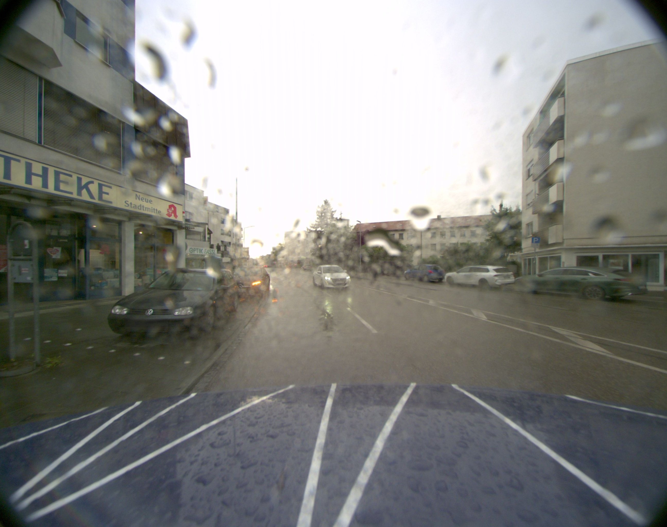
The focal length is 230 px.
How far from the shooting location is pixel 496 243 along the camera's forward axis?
3022cm

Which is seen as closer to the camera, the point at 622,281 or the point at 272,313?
the point at 272,313

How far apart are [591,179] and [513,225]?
1552 cm

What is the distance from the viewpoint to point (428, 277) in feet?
65.9

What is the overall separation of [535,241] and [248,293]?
1689cm

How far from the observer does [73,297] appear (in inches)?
327

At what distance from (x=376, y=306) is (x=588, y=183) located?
1689cm

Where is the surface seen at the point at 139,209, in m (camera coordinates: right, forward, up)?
(-8.15, 9.79, 2.38)

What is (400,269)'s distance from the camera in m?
32.4

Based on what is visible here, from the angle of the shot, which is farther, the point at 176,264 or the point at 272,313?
the point at 176,264

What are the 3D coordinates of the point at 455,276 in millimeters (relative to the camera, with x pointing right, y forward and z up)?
(8798, 17059, -775)

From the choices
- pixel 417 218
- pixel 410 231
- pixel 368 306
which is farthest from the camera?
pixel 417 218

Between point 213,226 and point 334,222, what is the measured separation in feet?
97.7

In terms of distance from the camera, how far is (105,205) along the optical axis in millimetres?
8586

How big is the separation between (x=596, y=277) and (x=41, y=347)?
17618 millimetres

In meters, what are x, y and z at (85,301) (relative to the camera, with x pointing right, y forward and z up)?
(-8.78, 8.25, -1.25)

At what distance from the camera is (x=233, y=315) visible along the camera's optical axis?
7580mm

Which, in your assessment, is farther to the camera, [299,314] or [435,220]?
[435,220]

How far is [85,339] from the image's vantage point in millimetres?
5035

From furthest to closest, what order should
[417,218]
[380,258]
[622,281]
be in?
[417,218] → [380,258] → [622,281]

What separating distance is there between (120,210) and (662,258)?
3173 centimetres

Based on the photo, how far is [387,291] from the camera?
39.9ft

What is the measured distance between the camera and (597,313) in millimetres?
7123
